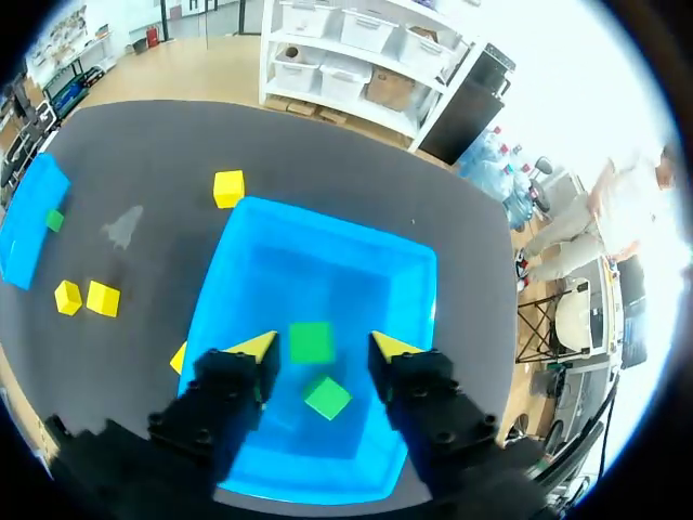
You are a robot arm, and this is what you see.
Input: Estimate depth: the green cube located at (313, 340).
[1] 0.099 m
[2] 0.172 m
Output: [2] 0.172 m
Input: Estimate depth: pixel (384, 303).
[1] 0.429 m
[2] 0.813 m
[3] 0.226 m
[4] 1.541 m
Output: [3] 0.226 m
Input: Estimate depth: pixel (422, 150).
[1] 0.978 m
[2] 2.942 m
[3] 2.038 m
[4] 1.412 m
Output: [4] 1.412 m
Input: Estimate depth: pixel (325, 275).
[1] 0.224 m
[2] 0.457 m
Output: [1] 0.224 m
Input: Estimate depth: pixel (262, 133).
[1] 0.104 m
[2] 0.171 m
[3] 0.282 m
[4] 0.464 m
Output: [3] 0.282 m
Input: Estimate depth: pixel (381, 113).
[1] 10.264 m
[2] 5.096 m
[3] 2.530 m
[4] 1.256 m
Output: [4] 1.256 m
